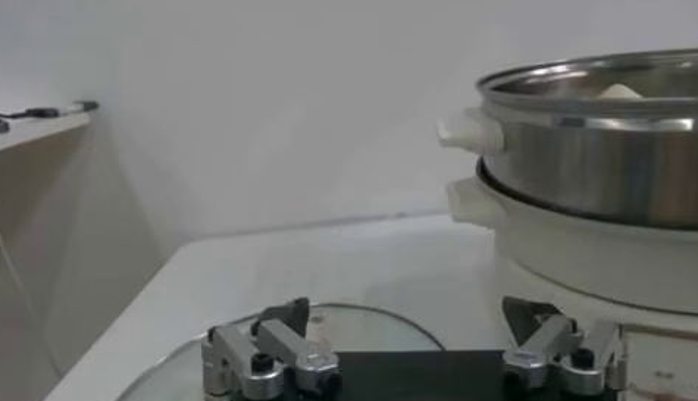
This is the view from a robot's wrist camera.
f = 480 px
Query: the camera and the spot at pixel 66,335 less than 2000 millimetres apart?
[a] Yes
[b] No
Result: a
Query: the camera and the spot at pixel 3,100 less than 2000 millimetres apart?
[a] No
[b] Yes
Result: b
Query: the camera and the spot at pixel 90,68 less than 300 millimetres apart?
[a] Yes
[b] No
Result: b
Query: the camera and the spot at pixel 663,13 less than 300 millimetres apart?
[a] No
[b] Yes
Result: a
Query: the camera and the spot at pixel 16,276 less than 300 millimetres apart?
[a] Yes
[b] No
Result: b
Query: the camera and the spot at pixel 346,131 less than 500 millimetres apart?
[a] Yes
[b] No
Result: b
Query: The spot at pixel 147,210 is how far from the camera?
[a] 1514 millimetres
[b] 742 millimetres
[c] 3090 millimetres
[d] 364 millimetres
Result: b
